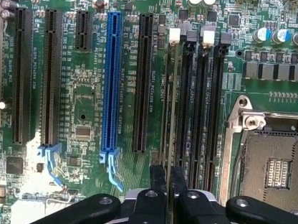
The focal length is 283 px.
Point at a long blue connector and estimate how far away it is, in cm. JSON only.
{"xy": [113, 85], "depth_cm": 18.3}
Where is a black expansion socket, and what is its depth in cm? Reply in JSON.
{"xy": [143, 85], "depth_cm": 18.5}
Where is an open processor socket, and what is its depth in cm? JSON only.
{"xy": [279, 169], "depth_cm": 19.0}
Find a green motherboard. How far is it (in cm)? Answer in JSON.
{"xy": [78, 114], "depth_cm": 19.3}
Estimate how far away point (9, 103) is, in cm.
18.5
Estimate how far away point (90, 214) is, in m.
0.094
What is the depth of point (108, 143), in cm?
18.6
